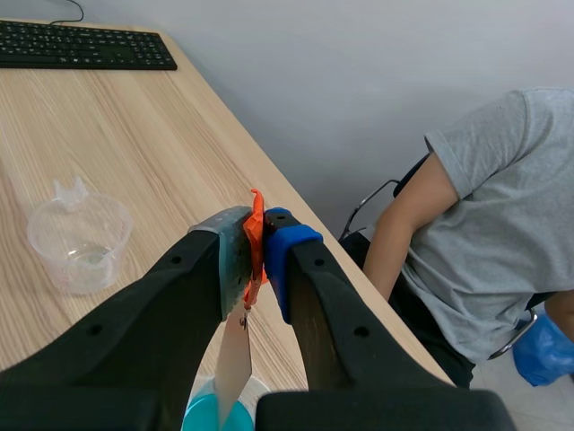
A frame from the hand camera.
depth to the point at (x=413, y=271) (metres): 0.776
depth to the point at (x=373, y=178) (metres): 1.081
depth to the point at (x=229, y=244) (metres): 0.107
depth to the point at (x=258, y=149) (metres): 0.682
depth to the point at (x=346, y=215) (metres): 1.208
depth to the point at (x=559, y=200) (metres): 0.627
